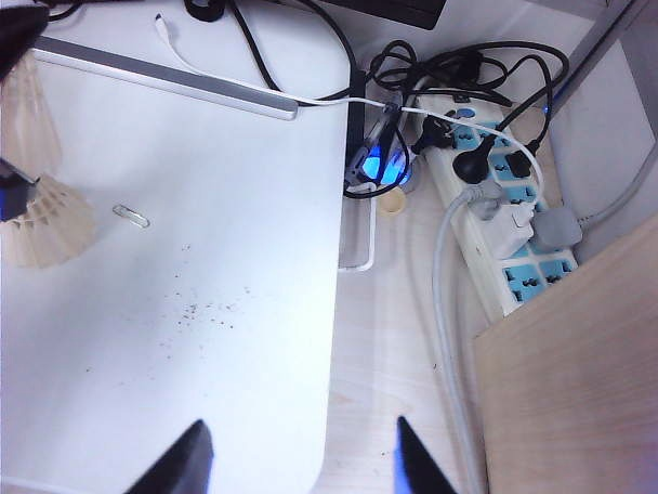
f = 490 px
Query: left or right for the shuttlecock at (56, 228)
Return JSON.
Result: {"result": "left"}
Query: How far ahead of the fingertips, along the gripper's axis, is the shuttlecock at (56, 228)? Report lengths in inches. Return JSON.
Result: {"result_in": 7.9}
